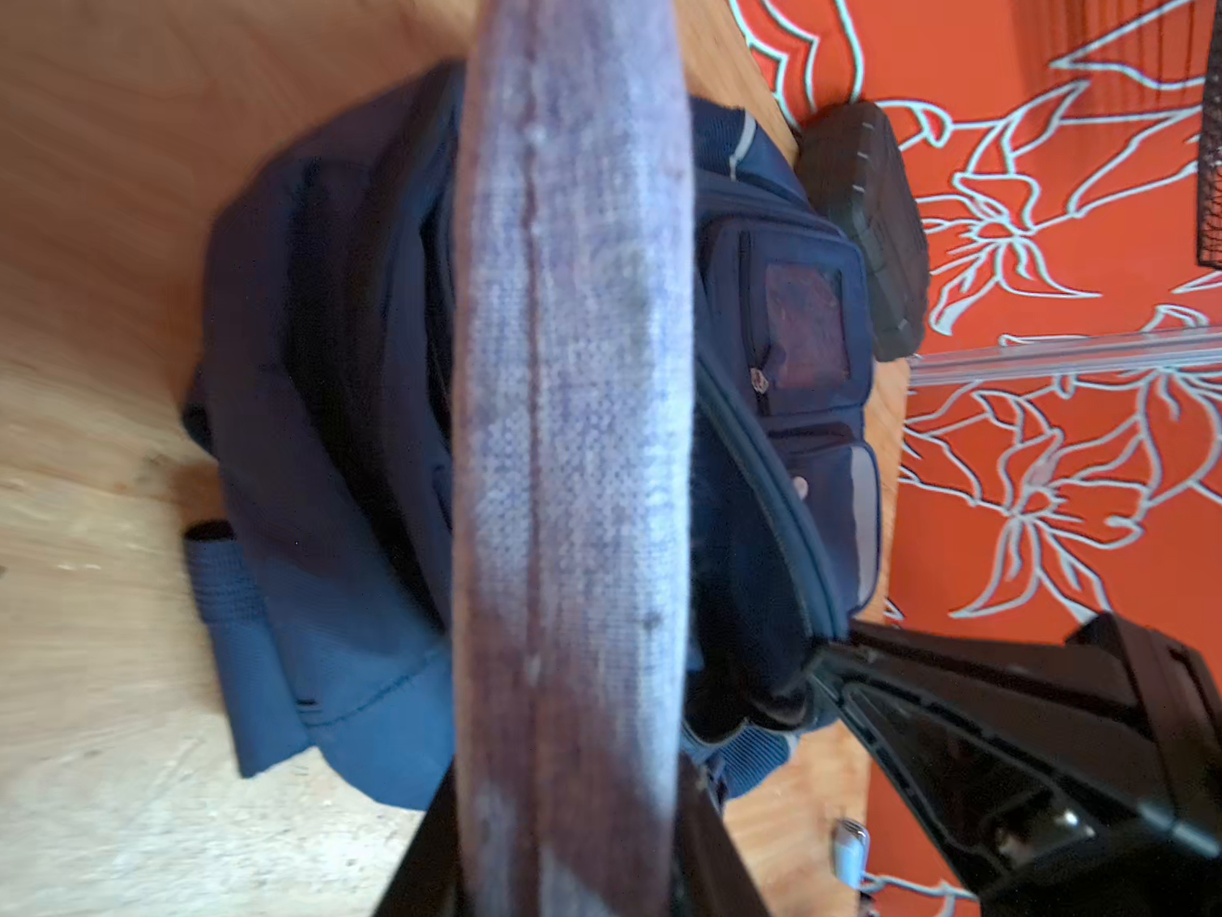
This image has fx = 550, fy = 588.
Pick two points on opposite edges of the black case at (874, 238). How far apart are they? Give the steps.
True size ≈ 25.1 cm
Opposite edges: (830, 110), (914, 351)
Size in pixels = √((914 - 830)² + (351 - 110)²) = 255 px
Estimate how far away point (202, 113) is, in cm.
18.5
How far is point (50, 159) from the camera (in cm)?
15.8
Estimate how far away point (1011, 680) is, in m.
0.158
